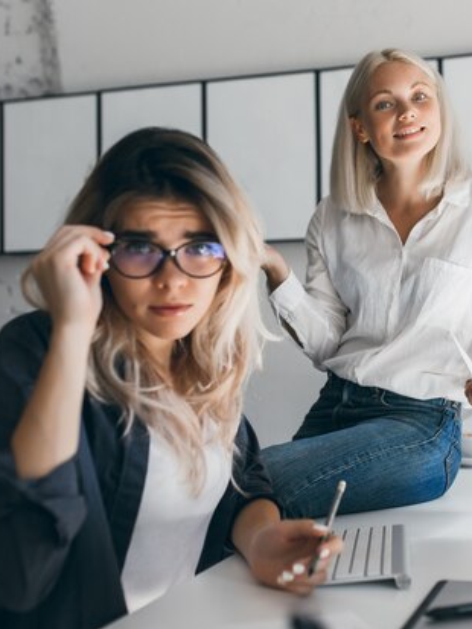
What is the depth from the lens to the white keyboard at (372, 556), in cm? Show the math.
Edge pixels: (324, 583), (410, 583)
True size across the view ≈ 9.2 cm
Apparent size = 410 − 324 = 86 px
Focal length ≈ 800 px
Depth = focal length × true size / apparent size = 800 × 9.2 / 86 = 85.6 cm
